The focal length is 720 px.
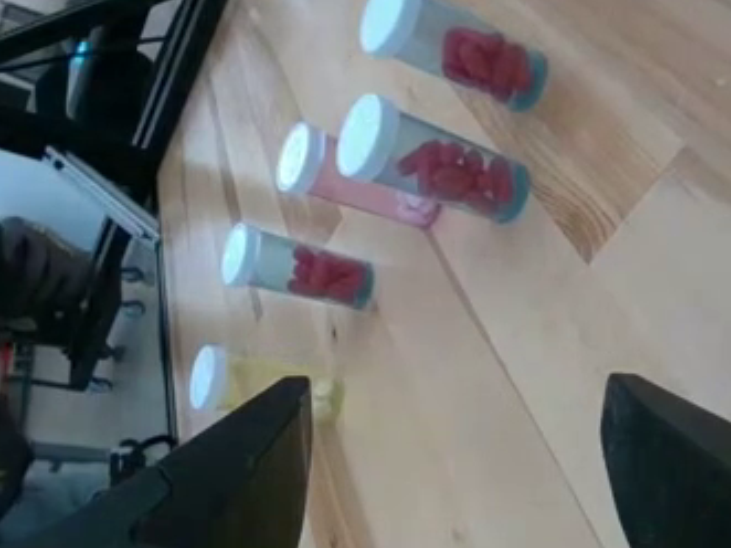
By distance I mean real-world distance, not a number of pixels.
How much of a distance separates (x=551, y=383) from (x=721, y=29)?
0.105 meters

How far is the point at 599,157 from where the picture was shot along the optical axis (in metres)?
0.210

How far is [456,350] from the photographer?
250 millimetres

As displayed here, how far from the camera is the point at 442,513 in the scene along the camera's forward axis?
0.237 meters

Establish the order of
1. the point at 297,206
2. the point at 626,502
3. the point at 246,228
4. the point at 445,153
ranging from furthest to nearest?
the point at 297,206 → the point at 246,228 → the point at 445,153 → the point at 626,502

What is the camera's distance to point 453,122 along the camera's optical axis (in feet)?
0.930

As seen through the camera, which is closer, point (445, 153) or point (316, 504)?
point (445, 153)

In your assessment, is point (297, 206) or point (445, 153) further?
point (297, 206)

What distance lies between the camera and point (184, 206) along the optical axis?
64.7 centimetres

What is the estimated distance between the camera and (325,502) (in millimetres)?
306

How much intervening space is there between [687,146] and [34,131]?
2.329 ft

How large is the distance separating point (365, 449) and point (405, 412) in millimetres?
30

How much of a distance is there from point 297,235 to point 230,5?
34.6 centimetres

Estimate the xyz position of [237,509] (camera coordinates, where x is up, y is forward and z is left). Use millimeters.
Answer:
(-23, 71, 13)

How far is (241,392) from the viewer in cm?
29.2

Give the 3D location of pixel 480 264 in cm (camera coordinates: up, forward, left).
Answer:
(0.3, 24.9, -4.0)

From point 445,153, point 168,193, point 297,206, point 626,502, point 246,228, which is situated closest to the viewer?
point 626,502

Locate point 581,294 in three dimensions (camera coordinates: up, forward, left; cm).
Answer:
(-0.6, 20.4, -6.2)

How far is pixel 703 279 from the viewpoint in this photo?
0.558 feet

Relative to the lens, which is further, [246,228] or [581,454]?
[246,228]

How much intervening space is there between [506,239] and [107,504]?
0.624ft

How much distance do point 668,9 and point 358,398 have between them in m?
0.186

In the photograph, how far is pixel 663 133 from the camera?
190mm
